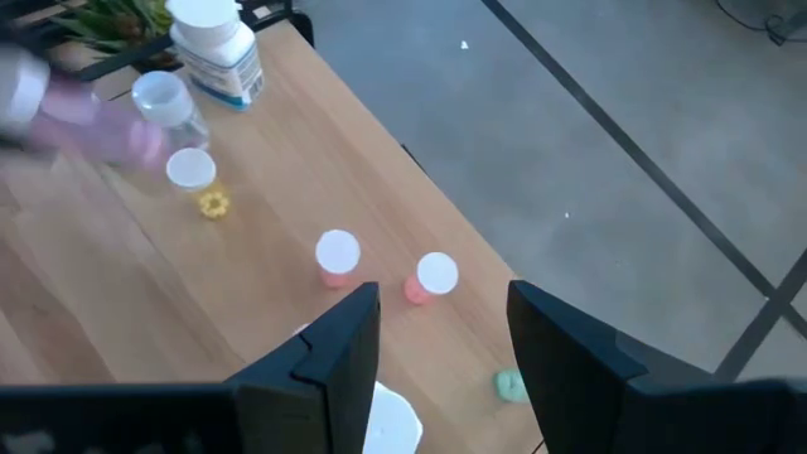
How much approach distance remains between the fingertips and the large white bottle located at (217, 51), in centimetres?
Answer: Roughly 20 centimetres ahead of the tips.
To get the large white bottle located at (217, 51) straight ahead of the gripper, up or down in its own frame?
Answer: Move the gripper up.
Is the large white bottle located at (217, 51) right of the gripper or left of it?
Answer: Left for the large white bottle located at (217, 51).
